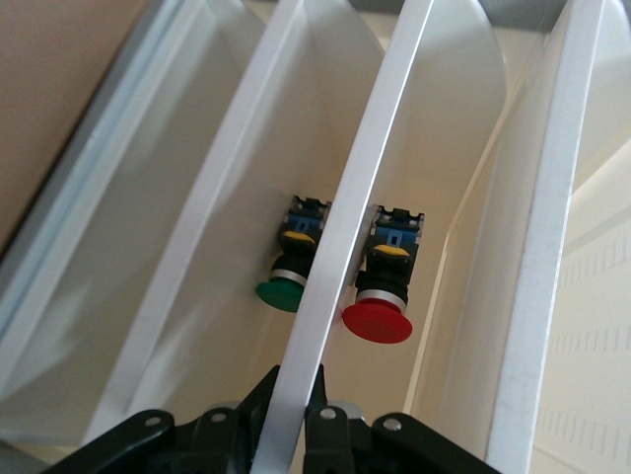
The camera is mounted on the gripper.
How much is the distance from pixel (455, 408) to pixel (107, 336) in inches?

Around 7.3 inches, point to point.

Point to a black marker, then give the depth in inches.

I can't see the black marker here.

